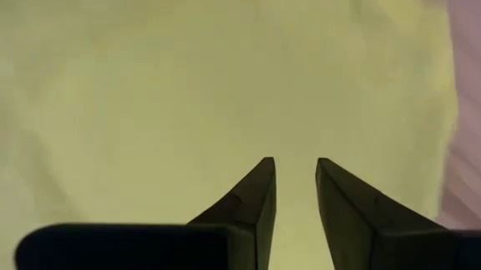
How far off is the yellow cloth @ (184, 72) from the fingertips in each gripper direction? (Unit: mm) A rough figure will do.
=> About 71 mm to the left, 20 mm up and 99 mm forward.
